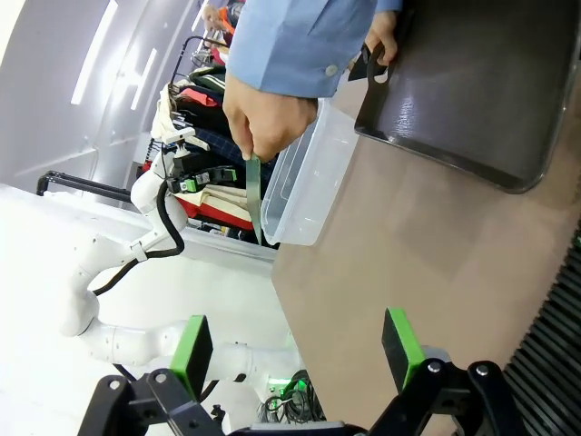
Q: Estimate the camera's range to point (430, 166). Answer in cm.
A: Estimated at 42.7 centimetres.
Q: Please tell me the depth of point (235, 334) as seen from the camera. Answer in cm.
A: Around 203.6 centimetres.
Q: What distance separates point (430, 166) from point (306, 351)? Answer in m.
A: It's about 0.419 metres.
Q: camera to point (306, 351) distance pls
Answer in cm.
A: The camera is 62.0 centimetres from point (306, 351).
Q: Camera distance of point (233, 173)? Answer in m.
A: That's 0.672 metres.
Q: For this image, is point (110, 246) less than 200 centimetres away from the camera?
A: Yes.
